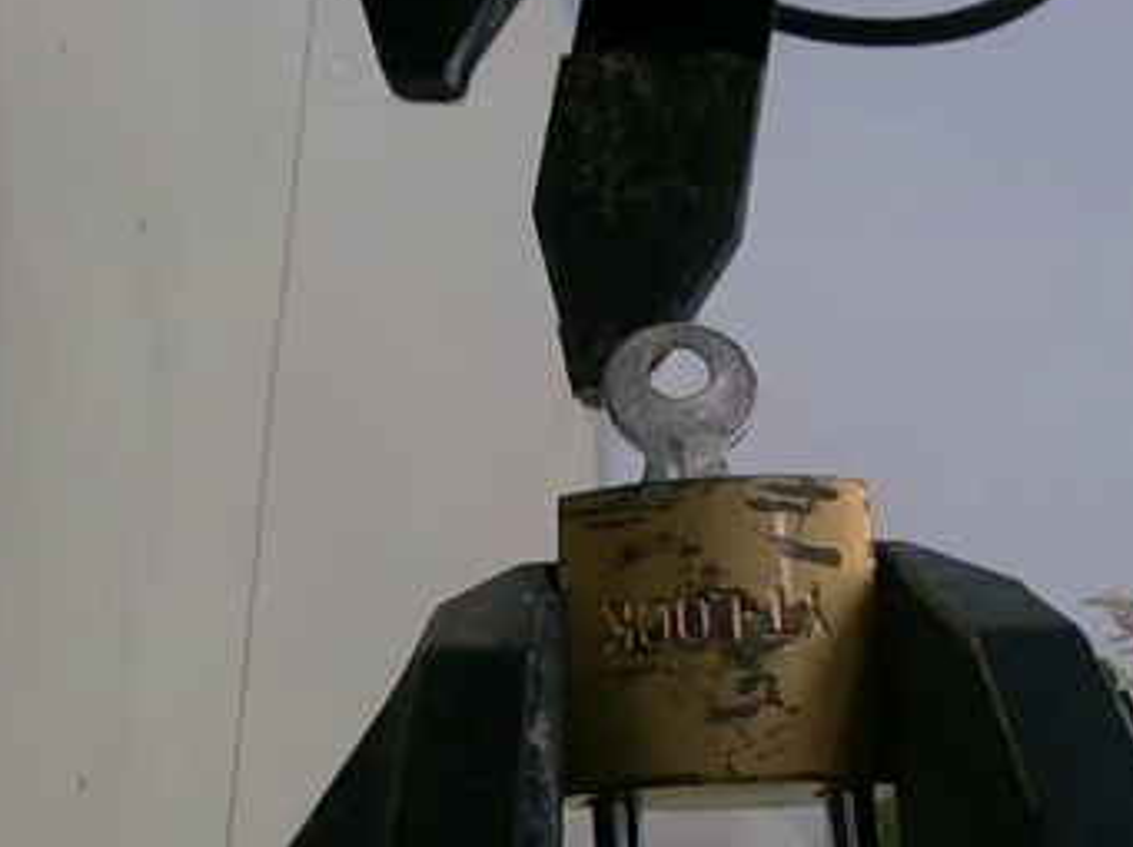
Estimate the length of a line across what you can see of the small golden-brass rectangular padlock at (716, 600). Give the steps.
Actual span: about 2.2 cm
Opposite edges: (713, 480), (723, 782)
Span in pixels = sqrt((723 - 713)^2 + (782 - 480)^2) = 302 px
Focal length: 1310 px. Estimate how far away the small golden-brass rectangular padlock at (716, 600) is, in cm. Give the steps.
Distance = focal length * actual span / span in pixels = 1310 * 2.2 / 302 = 9.5 cm
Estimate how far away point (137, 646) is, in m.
0.266
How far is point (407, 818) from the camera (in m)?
0.068
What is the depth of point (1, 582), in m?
0.224
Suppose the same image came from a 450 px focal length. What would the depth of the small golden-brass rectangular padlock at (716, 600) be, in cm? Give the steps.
Distance = focal length * actual span / span in pixels = 450 * 2.2 / 302 = 3.3 cm
